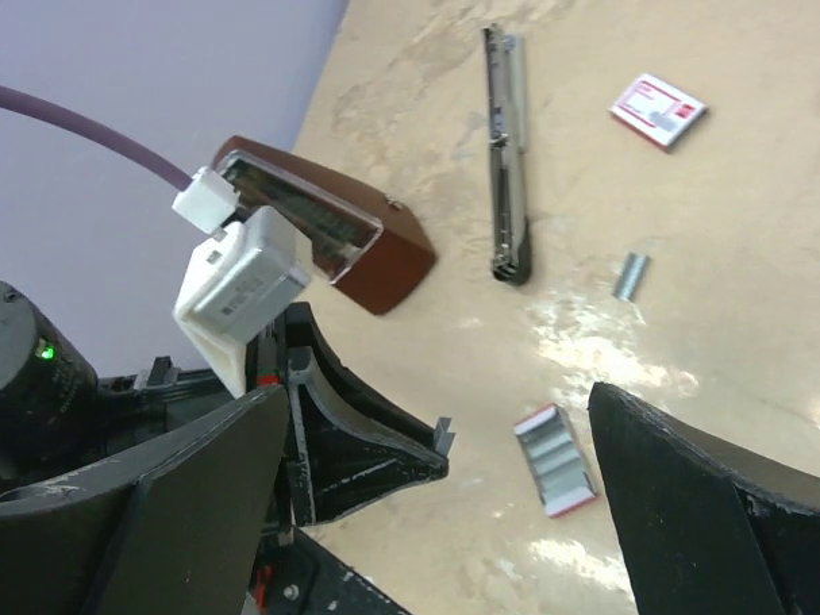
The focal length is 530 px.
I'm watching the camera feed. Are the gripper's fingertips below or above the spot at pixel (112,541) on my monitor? Above.
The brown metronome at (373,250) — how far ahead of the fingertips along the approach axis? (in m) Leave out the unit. 0.288
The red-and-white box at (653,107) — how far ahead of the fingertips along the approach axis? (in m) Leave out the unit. 0.314
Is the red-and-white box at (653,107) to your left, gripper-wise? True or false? False.
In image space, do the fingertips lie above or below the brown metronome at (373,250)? Below.
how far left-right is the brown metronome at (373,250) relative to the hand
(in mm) 60 to the left
